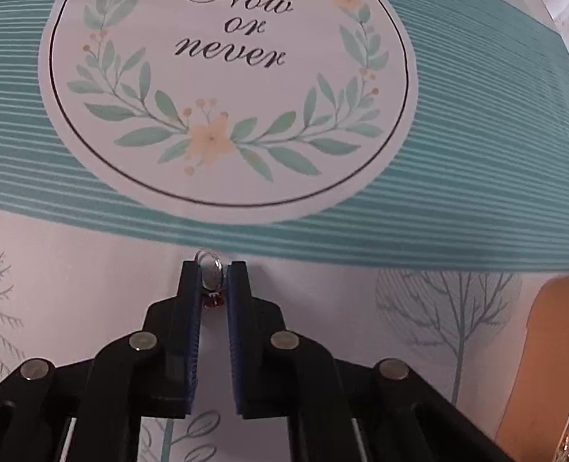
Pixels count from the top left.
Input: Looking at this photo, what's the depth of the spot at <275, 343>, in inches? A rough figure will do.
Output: 3 inches
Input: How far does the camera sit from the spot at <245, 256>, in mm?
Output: 138 millimetres
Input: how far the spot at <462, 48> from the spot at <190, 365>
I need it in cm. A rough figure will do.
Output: 24 centimetres
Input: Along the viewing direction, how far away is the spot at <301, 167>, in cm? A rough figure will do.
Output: 15 centimetres
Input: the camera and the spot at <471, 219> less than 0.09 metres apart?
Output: No
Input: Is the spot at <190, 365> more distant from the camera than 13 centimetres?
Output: No
